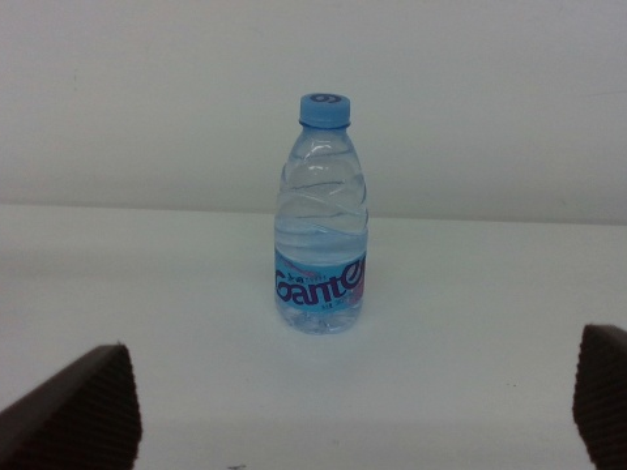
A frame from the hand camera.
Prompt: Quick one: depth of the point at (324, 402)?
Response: 37.7 cm

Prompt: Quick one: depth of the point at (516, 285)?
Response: 51.4 cm

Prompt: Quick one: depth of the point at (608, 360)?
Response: 10.4 cm

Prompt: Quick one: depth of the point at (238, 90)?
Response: 60.7 cm

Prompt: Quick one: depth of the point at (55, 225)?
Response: 57.8 cm

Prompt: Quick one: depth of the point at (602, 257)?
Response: 56.8 cm

